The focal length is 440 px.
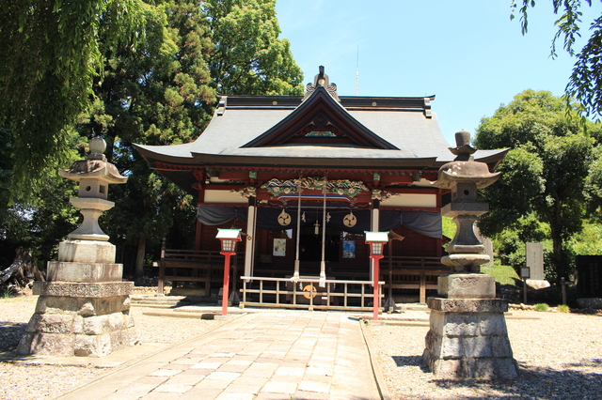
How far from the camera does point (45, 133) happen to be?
21.7 ft

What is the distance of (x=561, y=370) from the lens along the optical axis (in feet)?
19.6

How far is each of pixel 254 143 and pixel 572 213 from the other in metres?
14.8

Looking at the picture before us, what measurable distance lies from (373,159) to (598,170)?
32.5ft

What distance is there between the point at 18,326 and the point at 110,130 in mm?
14031

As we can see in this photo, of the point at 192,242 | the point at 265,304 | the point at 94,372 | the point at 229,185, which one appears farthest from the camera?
the point at 192,242

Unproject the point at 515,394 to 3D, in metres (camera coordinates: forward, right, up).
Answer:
(4.72, 2.32, -2.11)

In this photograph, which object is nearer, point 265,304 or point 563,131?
point 265,304

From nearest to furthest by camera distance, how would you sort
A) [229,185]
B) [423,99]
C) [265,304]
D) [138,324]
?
[138,324] < [265,304] < [229,185] < [423,99]

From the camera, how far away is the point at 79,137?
18500mm

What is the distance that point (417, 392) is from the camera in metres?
4.78

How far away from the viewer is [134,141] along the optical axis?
20.0m

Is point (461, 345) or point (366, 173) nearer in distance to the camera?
point (461, 345)

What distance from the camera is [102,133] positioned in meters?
20.5

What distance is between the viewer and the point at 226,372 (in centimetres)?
486

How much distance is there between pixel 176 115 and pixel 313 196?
1038 centimetres

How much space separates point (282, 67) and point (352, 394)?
2414 centimetres

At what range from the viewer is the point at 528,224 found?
21484 mm

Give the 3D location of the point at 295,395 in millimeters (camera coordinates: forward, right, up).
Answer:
(4168, -49, -1874)

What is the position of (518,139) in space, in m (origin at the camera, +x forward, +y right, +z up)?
(19.02, 9.49, 2.64)

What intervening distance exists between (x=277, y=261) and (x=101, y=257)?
366 inches

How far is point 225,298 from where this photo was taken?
33.8 feet

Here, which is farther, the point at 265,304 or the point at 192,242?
the point at 192,242
